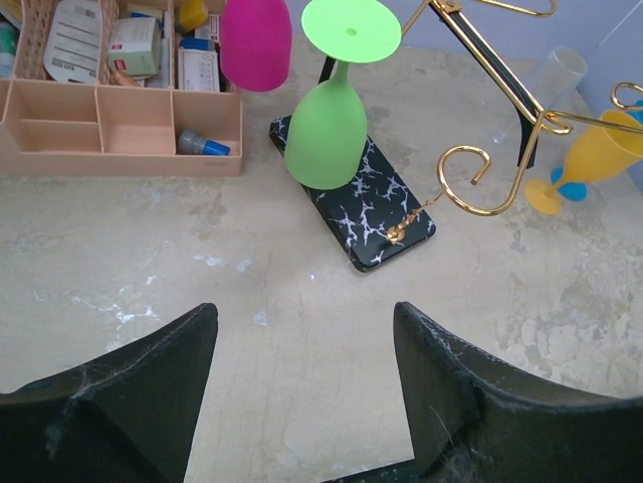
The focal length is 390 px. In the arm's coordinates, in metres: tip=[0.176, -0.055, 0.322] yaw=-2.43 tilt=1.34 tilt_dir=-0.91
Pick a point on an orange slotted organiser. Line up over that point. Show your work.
Orange slotted organiser: at (121, 111)
Spot straight below the gripper: (245, 405)
Error right in the image ≈ -0.187 m
Error up in the image ≈ 0.324 m
Image right, in the arm's axes = (cos(yaw), sin(yaw)) = (cos(-2.43), sin(-2.43)) = (-0.757, -0.653)
Image up, in the arm's axes = (-sin(yaw), cos(yaw)) = (0.653, -0.757)
Move = error right · image right + error up · image up = -0.187 · (-0.757, -0.653) + 0.324 · (0.653, -0.757) = (0.353, -0.123) m
New position = tip + move = (0.176, -0.055) + (0.353, -0.123) = (0.529, -0.178) m
Distance to move = √(0.353² + (-0.123)²) = 0.374 m
Lined up already (within 0.02 m)? 0.374 ≥ 0.02, so no
